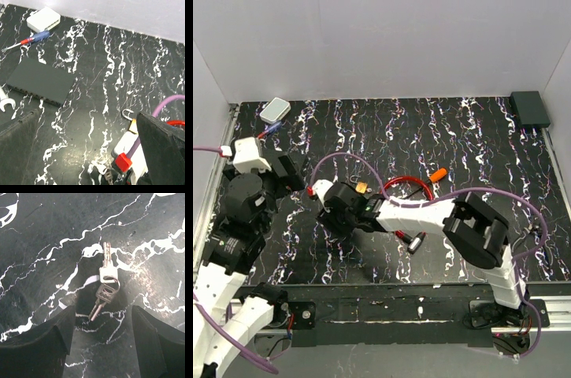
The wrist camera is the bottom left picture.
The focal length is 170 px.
The keys at (108, 276) is how far from the camera?

Depth: 16.8 centimeters.

What's the length of the vector from the desk at (19, 251) to the keys at (108, 276)?

My estimate is 9.4 centimeters.

Kindly provide the distance between pixel (140, 219) and pixel (138, 238).

Close to 1.9 centimeters.

Estimate how far pixel (1, 330) lies from pixel (48, 256) in the physical scene.

Close to 9.7 centimeters.

What depth would a depth sensor at the camera report for the desk at (19, 251)?

Close to 17.4 centimeters.

Distance between pixel (98, 309) and pixel (47, 287) please

Roughly 5.7 centimeters in a straight line.

